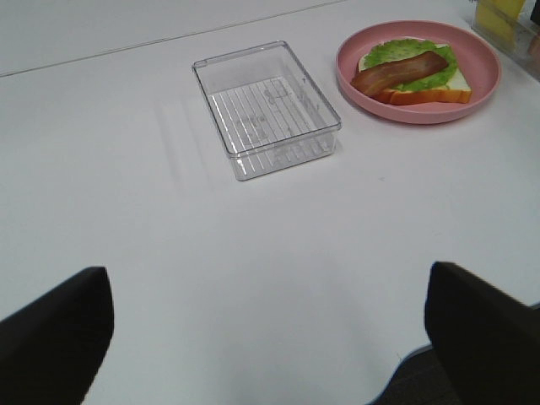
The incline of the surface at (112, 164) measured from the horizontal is 0 degrees.
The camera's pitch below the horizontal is 52 degrees.
